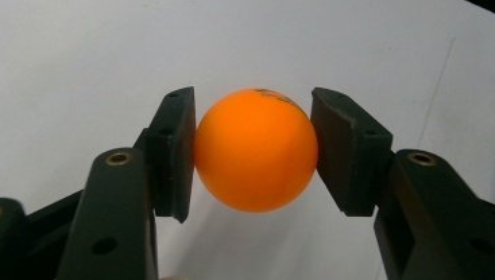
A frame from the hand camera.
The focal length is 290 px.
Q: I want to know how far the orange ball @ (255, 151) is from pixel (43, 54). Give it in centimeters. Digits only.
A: 16.6
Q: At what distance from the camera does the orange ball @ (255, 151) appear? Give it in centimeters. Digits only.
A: 8.2
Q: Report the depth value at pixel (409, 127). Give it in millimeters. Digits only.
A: 202
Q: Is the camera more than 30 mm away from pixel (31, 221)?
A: Yes
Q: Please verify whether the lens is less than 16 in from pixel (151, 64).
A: Yes
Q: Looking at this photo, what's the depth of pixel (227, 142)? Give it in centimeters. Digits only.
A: 8.4
